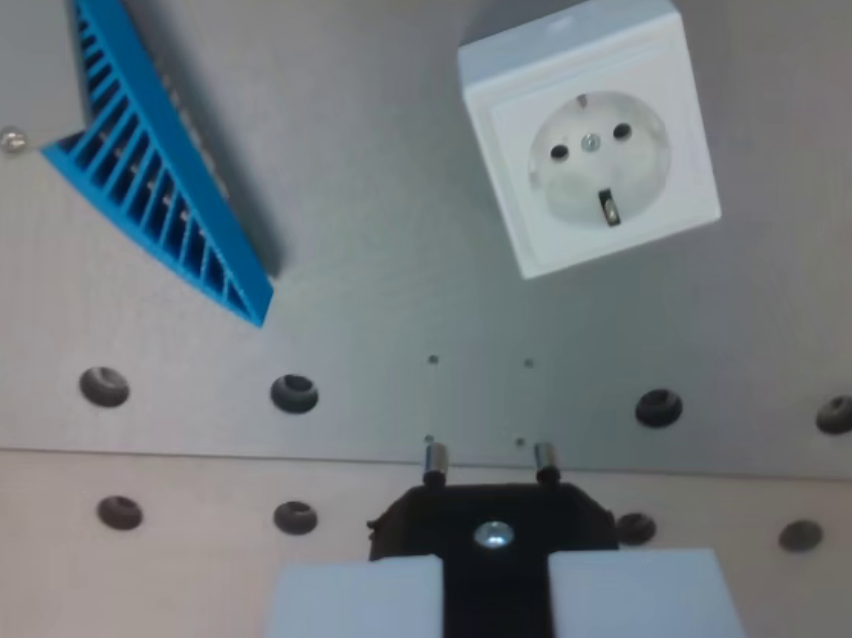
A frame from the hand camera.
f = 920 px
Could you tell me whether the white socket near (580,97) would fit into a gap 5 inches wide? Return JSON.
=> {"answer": true}
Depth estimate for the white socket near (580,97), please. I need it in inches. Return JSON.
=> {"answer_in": 10.0}
